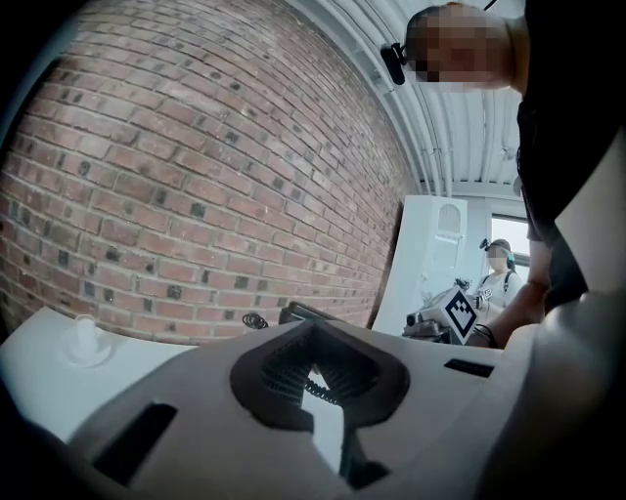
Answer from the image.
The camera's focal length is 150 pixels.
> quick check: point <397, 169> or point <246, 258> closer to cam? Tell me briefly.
Point <246, 258> sits closer.
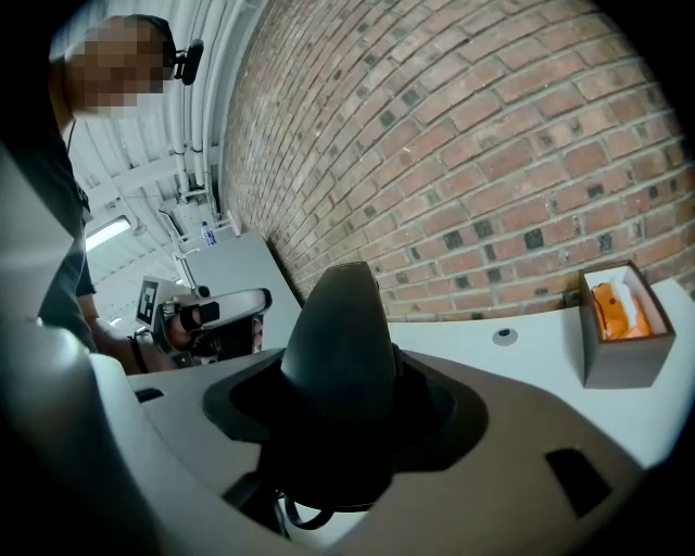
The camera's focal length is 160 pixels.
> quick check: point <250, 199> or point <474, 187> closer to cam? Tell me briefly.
Point <474, 187> sits closer.
